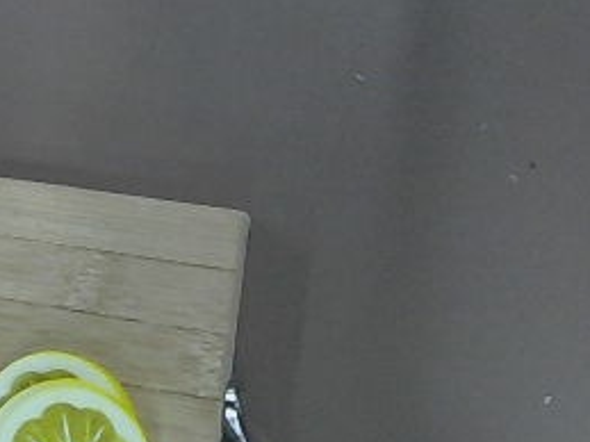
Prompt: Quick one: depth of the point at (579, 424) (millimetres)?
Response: approx. 372 millimetres

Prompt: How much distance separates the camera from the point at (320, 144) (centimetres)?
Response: approx. 37.8 centimetres

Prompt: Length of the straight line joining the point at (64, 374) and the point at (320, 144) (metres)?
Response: approx. 0.120 metres

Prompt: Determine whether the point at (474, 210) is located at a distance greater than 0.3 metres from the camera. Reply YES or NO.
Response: YES

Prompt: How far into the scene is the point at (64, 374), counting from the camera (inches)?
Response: approx. 14.3 inches

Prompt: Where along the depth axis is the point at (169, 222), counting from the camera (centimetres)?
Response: approx. 36.7 centimetres

